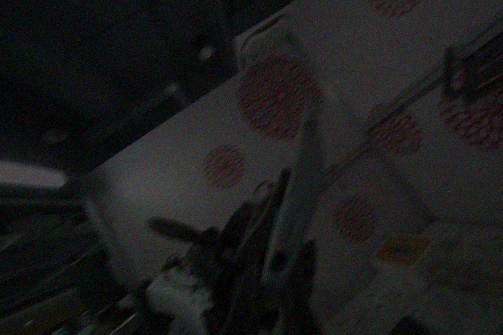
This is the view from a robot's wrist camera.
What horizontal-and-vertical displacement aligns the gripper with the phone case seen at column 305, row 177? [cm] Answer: It needs 1 centimetre to the right and 6 centimetres up.
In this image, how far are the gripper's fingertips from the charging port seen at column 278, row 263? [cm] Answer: That's about 3 centimetres.
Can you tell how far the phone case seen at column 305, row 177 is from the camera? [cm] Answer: Depth: 6 centimetres.
